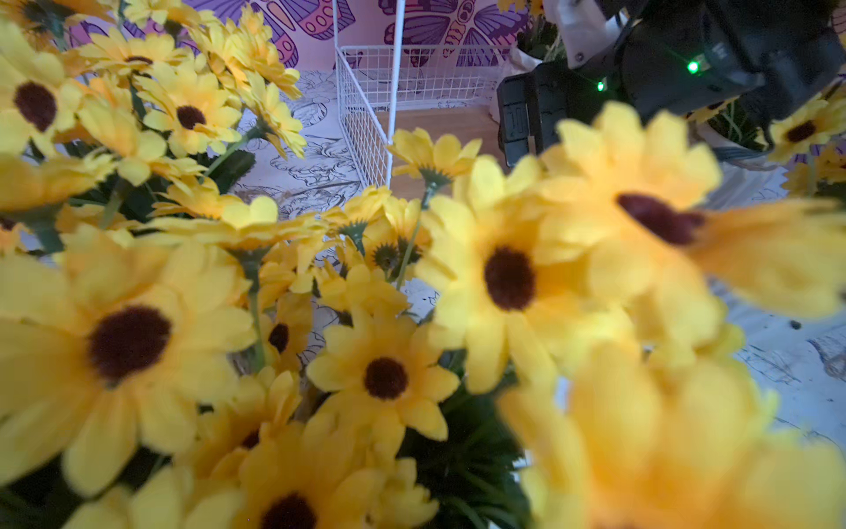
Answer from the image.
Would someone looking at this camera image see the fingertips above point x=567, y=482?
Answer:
Yes.
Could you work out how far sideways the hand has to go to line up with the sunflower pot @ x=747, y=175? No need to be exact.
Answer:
Right: 0.34 m.
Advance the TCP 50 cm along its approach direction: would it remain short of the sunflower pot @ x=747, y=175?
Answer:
No.
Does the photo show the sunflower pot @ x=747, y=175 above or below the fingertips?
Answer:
Above.
